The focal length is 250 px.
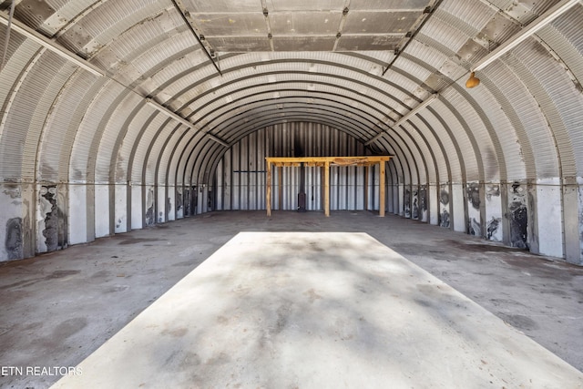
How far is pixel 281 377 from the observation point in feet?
7.36

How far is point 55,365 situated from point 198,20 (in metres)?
6.61

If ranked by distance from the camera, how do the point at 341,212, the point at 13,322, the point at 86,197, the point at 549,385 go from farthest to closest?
the point at 341,212 → the point at 86,197 → the point at 13,322 → the point at 549,385

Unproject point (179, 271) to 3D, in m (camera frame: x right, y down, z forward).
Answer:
(-2.32, 1.59, 5.21)

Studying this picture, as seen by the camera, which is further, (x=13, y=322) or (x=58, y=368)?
(x=13, y=322)

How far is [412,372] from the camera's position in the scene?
2.33 meters

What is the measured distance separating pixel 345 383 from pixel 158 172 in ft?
40.7

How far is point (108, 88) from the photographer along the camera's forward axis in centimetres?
762

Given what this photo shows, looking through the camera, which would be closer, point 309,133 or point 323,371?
point 323,371

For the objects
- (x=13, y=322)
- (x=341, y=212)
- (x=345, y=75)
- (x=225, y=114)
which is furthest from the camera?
(x=341, y=212)

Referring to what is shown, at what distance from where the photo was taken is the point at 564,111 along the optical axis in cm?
557

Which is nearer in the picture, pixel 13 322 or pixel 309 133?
pixel 13 322

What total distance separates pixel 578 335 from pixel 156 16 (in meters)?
9.65

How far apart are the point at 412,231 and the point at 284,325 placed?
8328 millimetres

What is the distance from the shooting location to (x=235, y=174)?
19.5 meters

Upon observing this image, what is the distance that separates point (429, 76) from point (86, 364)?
406 inches

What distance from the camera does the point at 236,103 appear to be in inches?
513

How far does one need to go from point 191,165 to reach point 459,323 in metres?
15.1

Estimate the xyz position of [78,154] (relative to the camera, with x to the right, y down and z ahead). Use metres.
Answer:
(-6.58, -1.24, 7.75)

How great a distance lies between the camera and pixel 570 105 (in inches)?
214

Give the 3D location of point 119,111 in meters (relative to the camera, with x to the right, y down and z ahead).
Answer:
(-5.89, -2.84, 8.59)

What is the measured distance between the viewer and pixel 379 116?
12828 mm

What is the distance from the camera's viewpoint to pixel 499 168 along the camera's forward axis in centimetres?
788
